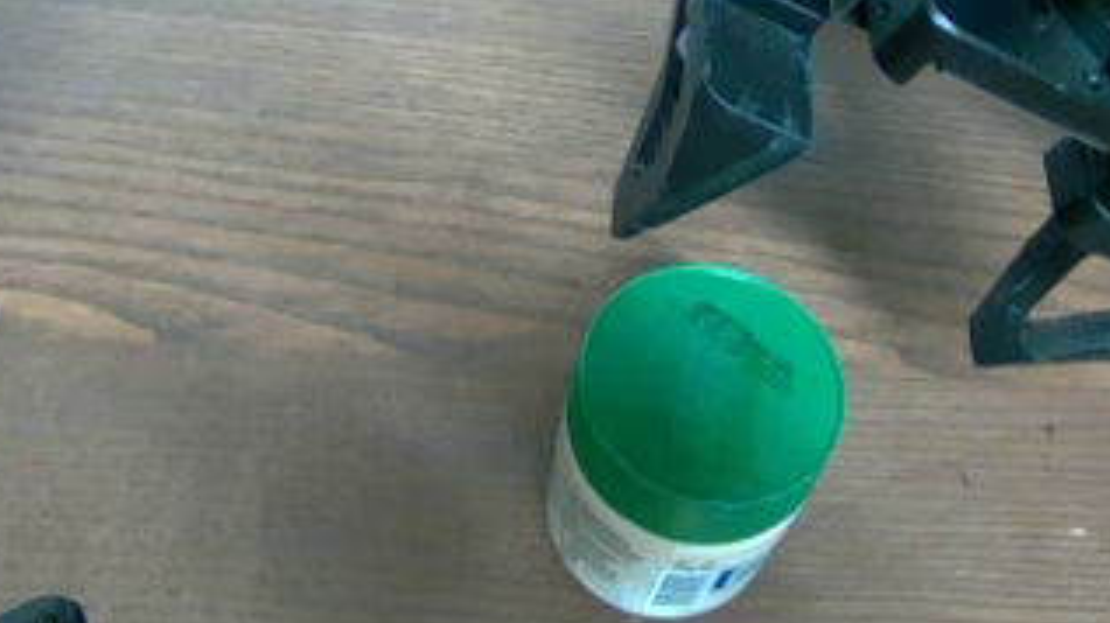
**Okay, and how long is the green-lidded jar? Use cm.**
9.9 centimetres.

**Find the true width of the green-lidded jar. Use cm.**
6.0 centimetres.

